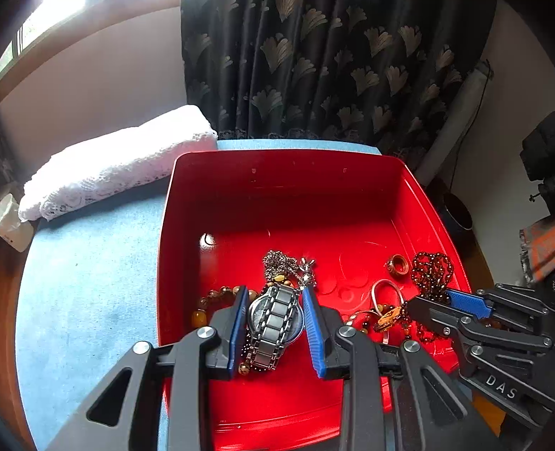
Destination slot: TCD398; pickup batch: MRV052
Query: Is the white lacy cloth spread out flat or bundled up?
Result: The white lacy cloth is bundled up into a long roll.
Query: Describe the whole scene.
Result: A red container holding a watch and assorted beaded jewellery sits on a light blue surface. Black robotic grippers with blue tips reach in from the bottom and the right. Behind it are a rolled white lacy cloth and a dark patterned curtain.
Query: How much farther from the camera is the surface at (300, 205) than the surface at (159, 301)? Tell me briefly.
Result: The surface at (300, 205) is farther by 14.1 centimeters.
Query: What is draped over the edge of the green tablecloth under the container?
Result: The cloth under the container is light blue rather than green, and a white lacy cloth lies on its edge.
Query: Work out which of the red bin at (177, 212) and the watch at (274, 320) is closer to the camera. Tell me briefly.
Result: Should be the watch.
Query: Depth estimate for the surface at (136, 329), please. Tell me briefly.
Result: 14.4 centimeters or so.
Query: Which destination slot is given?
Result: The destination slot is TCD398.
